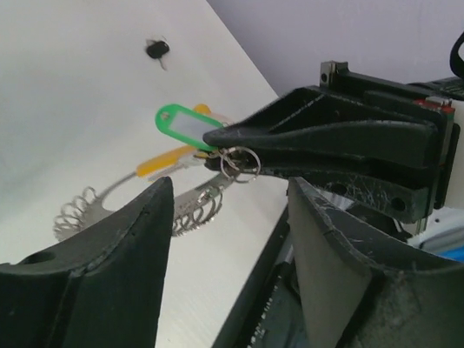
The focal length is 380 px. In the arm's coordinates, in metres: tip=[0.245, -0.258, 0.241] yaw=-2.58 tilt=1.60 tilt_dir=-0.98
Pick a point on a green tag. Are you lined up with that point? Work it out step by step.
Green tag: pixel (182, 122)
Going straight down, the gripper lands at: (22, 318)
Error right in the image: about 0.009 m
Error up in the image: about 0.084 m
Image right, in the arm's axes = (cos(yaw), sin(yaw)) = (cos(-2.58), sin(-2.58)) = (-0.846, -0.533)
Image up, in the arm's axes = (-sin(yaw), cos(yaw)) = (0.533, -0.846)
Move = error right * image right + error up * image up = 0.009 * (-0.846, -0.533) + 0.084 * (0.533, -0.846) = (0.037, -0.076) m
Target = tip + move = (0.245, -0.258) + (0.037, -0.076) = (0.282, -0.334) m
Length of the move = sqrt(0.037^2 + (-0.076)^2) = 0.085 m
Lined up (within 0.02 m)? 0.085 >= 0.02, so no
